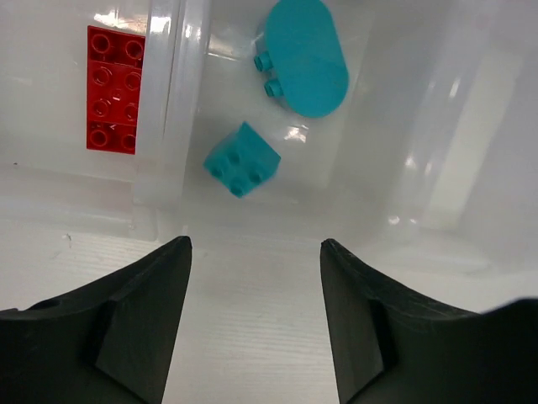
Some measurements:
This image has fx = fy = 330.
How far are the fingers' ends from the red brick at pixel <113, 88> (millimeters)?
About 110mm.
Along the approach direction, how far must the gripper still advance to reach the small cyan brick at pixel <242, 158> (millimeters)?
Around 57mm forward.
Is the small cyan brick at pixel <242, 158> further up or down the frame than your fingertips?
The small cyan brick at pixel <242, 158> is further up in the frame.
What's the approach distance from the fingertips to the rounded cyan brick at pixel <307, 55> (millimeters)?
87mm or so.
